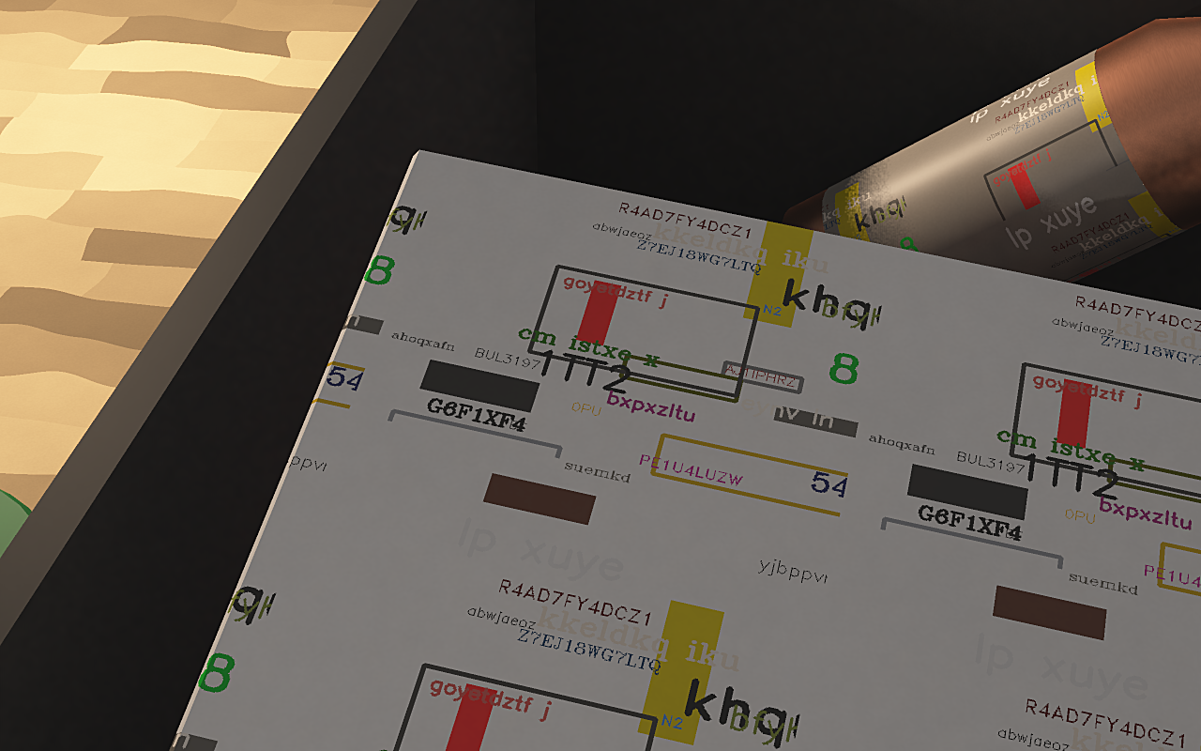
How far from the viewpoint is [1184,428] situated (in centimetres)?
29.2

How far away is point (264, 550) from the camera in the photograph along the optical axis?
273mm

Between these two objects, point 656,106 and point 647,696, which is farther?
point 656,106

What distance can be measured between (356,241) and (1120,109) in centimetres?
22.0

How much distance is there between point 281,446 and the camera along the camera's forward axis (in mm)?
469

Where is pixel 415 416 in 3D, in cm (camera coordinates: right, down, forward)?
(-2.6, 0.6, 28.8)

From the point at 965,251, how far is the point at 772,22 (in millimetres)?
108

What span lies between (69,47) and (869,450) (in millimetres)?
661

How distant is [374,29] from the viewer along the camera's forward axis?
0.518 m

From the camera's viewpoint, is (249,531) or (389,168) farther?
(389,168)

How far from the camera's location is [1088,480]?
28.6 cm

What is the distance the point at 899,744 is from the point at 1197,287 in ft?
1.482

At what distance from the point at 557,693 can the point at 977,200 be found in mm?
361

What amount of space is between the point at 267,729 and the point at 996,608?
9.7 cm

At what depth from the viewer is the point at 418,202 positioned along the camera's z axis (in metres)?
0.313

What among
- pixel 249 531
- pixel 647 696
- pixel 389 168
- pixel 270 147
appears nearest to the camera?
pixel 647 696

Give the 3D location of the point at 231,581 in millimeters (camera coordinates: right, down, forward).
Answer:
(-81, 45, 447)

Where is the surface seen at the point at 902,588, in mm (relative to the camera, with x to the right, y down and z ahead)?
(41, 29, 274)

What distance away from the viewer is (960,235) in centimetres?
59.5

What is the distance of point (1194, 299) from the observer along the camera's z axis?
2.225 ft

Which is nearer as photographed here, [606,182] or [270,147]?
[606,182]

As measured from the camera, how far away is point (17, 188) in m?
0.781

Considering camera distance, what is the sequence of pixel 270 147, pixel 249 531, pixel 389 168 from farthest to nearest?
pixel 270 147, pixel 389 168, pixel 249 531
